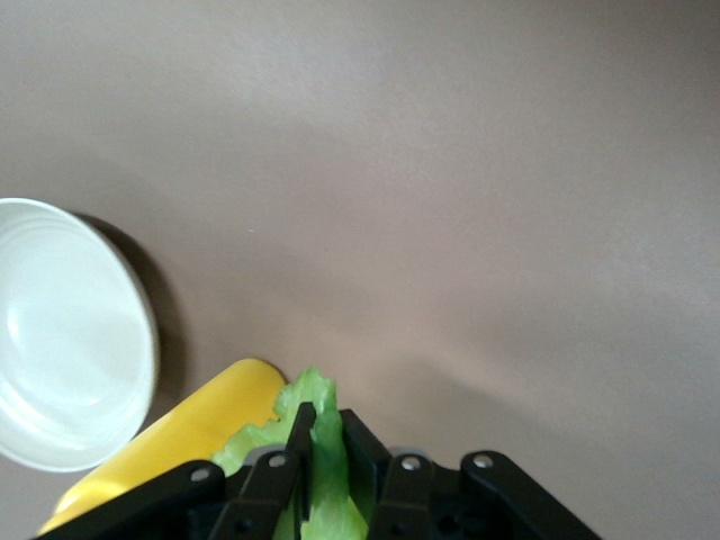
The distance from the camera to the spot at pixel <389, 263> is 10 in.
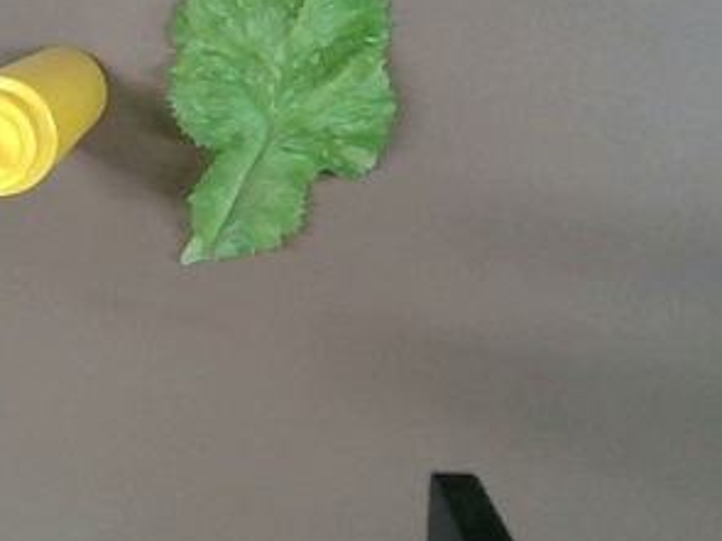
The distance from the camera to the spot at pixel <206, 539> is 22 in.
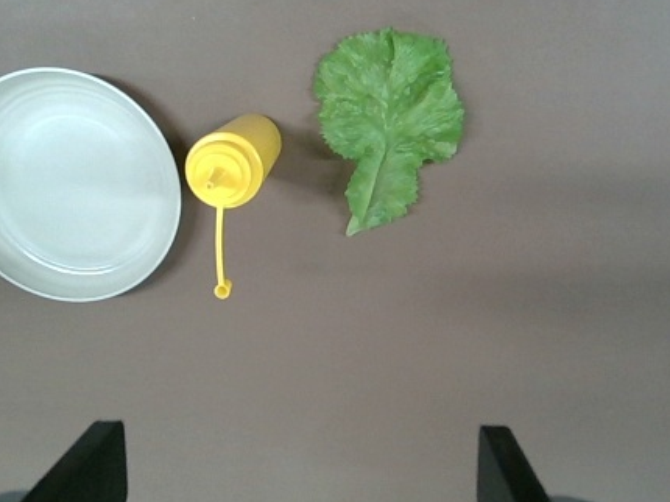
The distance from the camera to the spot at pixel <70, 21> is 19 in.
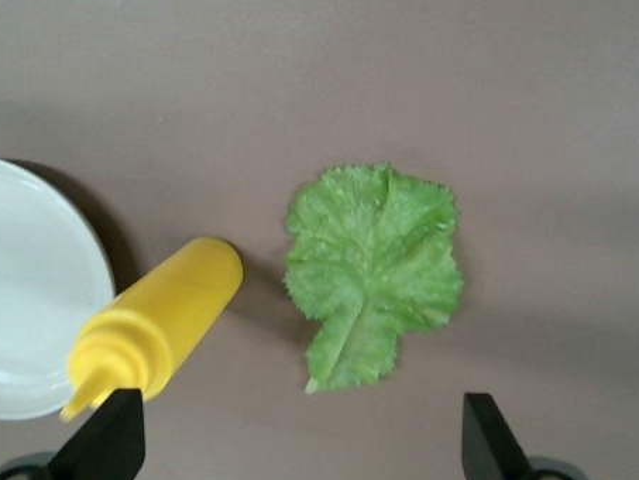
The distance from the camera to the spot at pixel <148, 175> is 15 in.
